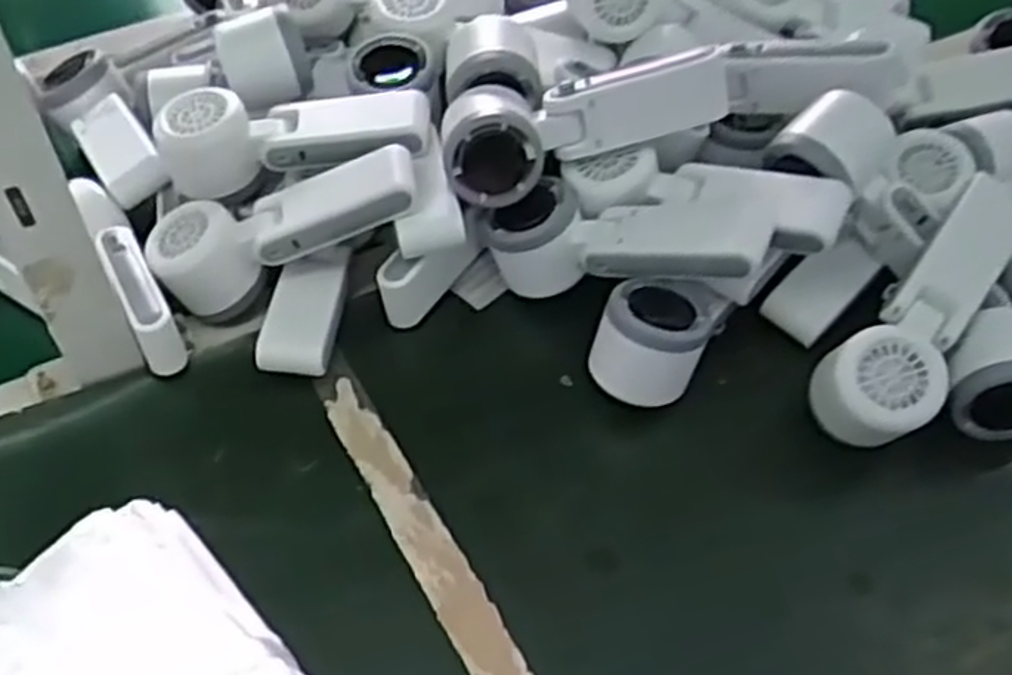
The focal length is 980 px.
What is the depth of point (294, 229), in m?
0.56
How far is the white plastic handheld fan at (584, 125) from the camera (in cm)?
57.0
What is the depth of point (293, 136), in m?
0.59
